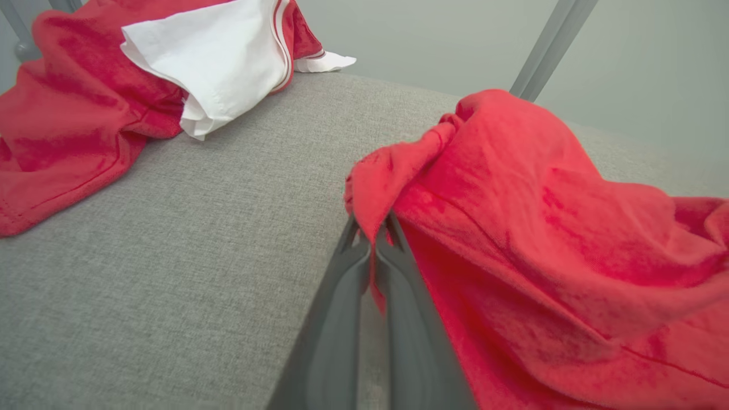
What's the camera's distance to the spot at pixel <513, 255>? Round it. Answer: It's 4 inches away.
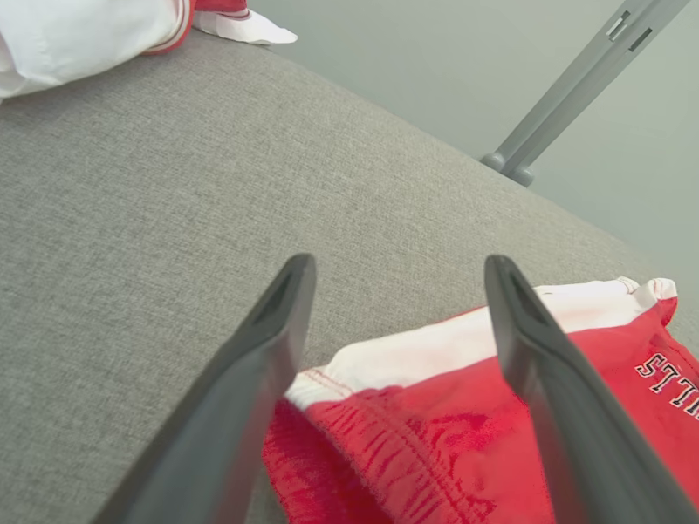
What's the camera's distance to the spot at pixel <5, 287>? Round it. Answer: It's 6 inches away.
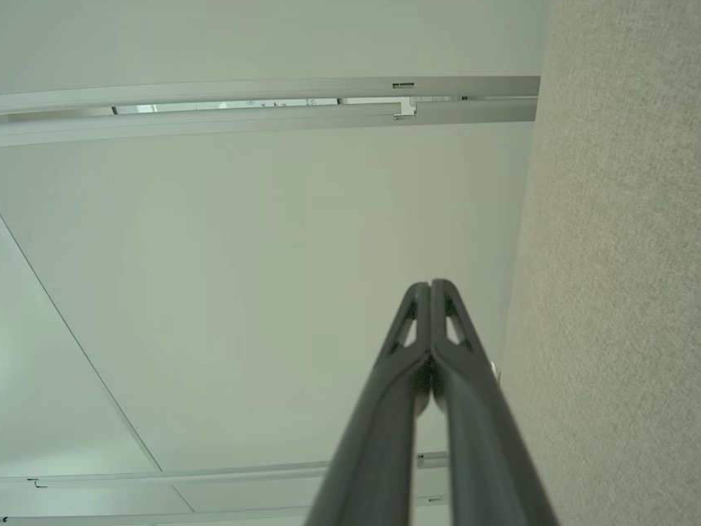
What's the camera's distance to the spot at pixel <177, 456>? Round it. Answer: It's 50 inches away.
